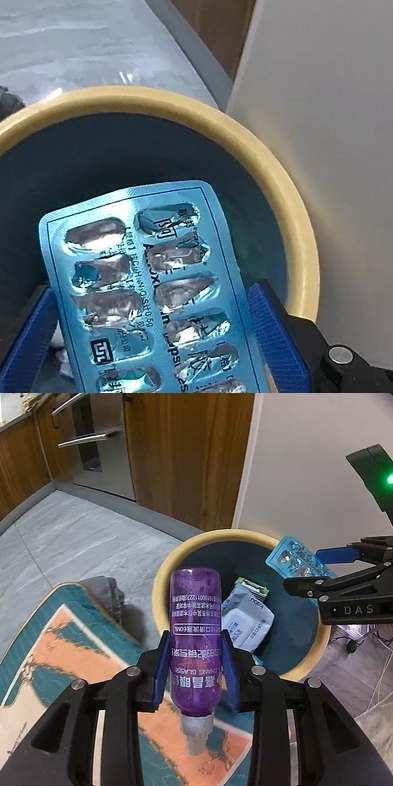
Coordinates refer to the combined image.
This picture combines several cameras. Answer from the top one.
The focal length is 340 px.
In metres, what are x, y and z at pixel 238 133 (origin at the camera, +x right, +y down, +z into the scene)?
(0.030, -0.043, 0.231)

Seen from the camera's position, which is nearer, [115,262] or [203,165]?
[115,262]

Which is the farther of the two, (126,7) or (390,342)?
(126,7)

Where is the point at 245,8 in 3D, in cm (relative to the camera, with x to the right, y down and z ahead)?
(6.6, -22.9, 36.8)

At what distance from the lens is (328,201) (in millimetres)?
197

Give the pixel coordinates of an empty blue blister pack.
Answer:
(149, 313)

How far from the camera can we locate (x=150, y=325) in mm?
106

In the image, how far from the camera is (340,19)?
13.2cm

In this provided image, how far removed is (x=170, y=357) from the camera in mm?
104

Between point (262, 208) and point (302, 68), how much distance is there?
0.101m

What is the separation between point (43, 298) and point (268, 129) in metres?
0.183

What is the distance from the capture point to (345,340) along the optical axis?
8.46 inches

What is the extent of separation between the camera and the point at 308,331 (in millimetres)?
88

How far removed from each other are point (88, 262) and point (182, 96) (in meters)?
0.162

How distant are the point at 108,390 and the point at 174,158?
0.673 ft

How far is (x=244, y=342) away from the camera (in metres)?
0.111

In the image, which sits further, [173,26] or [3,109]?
[173,26]

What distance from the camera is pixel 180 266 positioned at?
0.115 m
